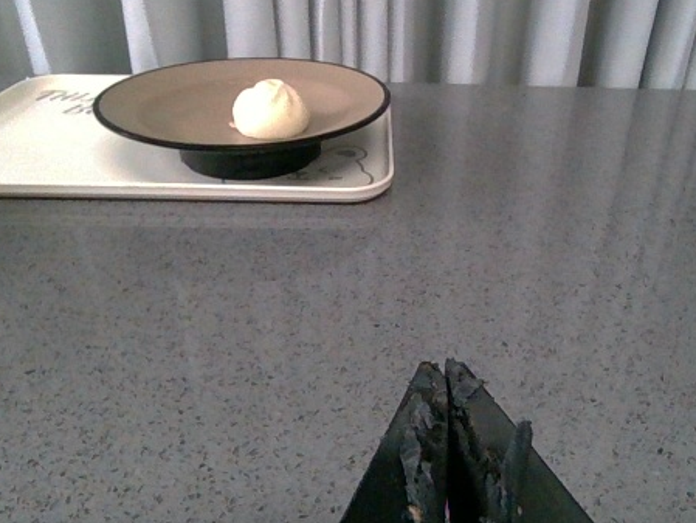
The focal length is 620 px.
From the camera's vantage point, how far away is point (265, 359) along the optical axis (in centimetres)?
29.7

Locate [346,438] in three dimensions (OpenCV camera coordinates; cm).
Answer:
(0.0, 7.2, 25.5)

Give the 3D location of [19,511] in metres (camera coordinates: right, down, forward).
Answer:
(-0.118, 0.090, 0.229)

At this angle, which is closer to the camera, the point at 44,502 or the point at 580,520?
the point at 580,520

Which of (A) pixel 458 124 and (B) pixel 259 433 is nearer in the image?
(B) pixel 259 433

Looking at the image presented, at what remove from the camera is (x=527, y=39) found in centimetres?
69.9

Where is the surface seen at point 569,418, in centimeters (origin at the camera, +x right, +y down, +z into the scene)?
(9.5, 6.7, 26.3)

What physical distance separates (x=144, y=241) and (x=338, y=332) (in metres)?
0.156

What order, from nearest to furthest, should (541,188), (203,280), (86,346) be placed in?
(86,346) → (203,280) → (541,188)

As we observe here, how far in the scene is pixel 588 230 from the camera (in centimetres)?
40.5

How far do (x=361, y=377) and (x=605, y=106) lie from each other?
0.497m

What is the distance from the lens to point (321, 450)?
0.820 ft

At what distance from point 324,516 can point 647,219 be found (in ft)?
1.030

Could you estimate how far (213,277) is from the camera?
35.9cm

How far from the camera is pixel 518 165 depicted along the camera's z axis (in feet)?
1.644

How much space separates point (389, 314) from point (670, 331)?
14.6 centimetres

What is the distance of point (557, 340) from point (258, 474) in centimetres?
16.1

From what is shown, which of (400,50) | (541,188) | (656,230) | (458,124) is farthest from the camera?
(400,50)

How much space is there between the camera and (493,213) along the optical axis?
427mm

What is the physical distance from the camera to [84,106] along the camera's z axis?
2.054 ft

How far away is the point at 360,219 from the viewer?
0.418 meters

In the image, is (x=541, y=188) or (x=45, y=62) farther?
(x=45, y=62)

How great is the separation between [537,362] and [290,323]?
0.124 meters
